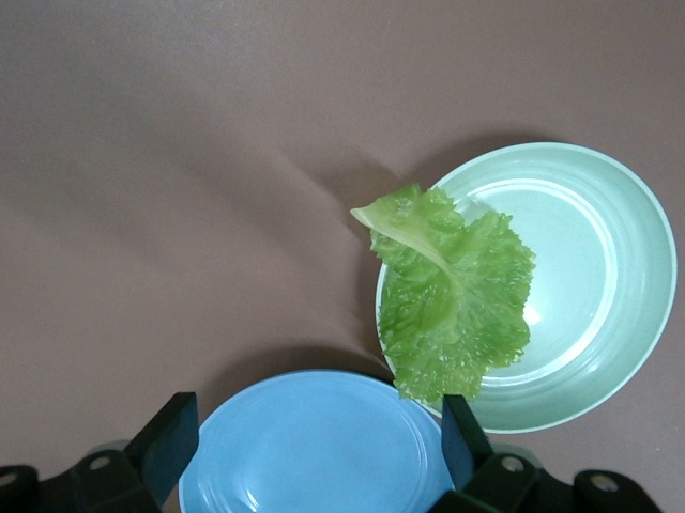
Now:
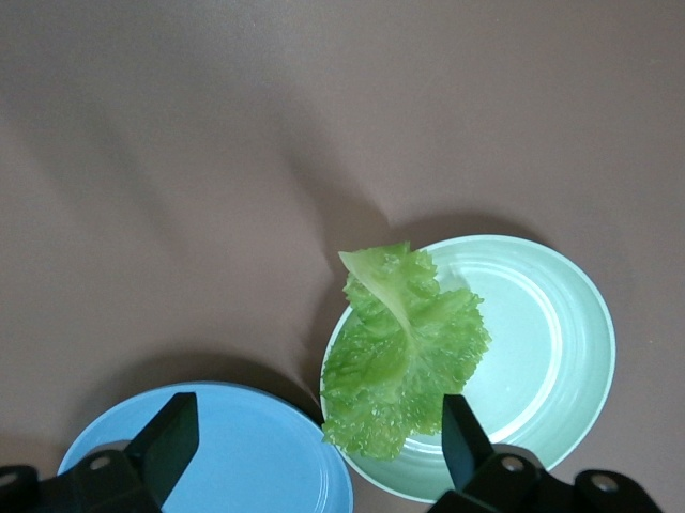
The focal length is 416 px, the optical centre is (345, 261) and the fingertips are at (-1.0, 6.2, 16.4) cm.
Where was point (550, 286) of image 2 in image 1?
[578, 183]
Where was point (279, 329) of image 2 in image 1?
[328, 308]
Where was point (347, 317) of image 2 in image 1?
[385, 275]
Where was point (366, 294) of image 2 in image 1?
[393, 245]
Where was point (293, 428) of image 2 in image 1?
[372, 397]
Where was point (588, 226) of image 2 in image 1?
[597, 109]
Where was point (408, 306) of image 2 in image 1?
[438, 245]
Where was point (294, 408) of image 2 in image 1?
[366, 377]
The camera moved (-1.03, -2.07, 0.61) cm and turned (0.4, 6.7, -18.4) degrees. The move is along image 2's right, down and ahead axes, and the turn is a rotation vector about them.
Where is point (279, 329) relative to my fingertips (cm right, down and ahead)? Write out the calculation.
Match in image 1: (328, 308)
Lens distortion: small
With the camera's turn undone = (328, 308) rotated by (-0.4, -6.7, 18.4) degrees = (265, 296)
Parallax in y = 296 − 329 = -33 px
Pixels from centre = 296 − 261 = 35 px
Depth = (focal length × move down − pixels from centre × move ahead) / parallax = (416 × (-2.07) − 35 × 0.61) / (-33) = (-861.12 − 21.35) / (-33) = -882.47 / (-33) = 26.7 cm
Right of the camera = (x − centre x) × depth / focal length = (279 − 345) × 26.7 / 416 = -4.2 cm
Down from the camera = (y − centre y) × depth / focal length = (329 − 261) × 26.7 / 416 = 4.4 cm
From the fingertips = (right, down, depth) − fingertips = (-4.2, 4.4, 26.7) − (-1.0, 6.2, 16.4) = (-3.2, -1.8, 10.3) cm
Would the fingertips close on that exact spot? no
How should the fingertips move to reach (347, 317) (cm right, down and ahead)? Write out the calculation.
Match in image 1: (385, 275)
Lens distortion: small
With the camera's turn undone = (385, 275) rotated by (-0.4, -6.7, 18.4) degrees = (330, 282)
Parallax in y = 282 − 317 = -35 px
Pixels from centre = 282 − 261 = 21 px
Depth = (focal length × move down − pixels from centre × move ahead) / parallax = (416 × (-2.07) − 21 × 0.61) / (-35) = (-861.12 − 12.81) / (-35) = -873.93 / (-35) = 25.0 cm
Right of the camera = (x − centre x) × depth / focal length = (347 − 345) × 25.0 / 416 = 0.1 cm
Down from the camera = (y − centre y) × depth / focal length = (317 − 261) × 25.0 / 416 = 3.4 cm
From the fingertips = (right, down, depth) − fingertips = (0.1, 3.4, 25.0) − (-1.0, 6.2, 16.4) = (1.1, -2.8, 8.6) cm
Would the fingertips close on that exact spot? no
